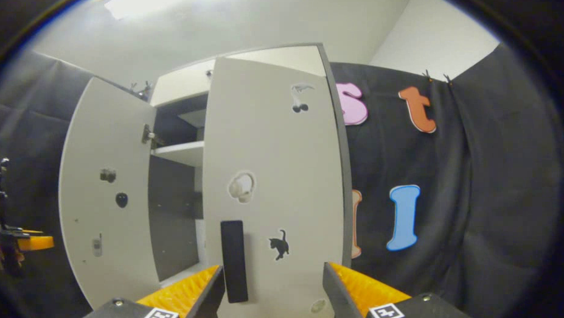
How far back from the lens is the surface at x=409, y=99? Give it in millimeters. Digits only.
755
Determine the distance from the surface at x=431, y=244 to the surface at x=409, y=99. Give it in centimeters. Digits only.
75.3
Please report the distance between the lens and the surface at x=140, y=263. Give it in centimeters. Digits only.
32.0
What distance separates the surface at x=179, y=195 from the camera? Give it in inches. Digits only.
22.2
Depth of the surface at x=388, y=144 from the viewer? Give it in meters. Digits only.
0.709
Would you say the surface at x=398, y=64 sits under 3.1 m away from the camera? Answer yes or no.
yes
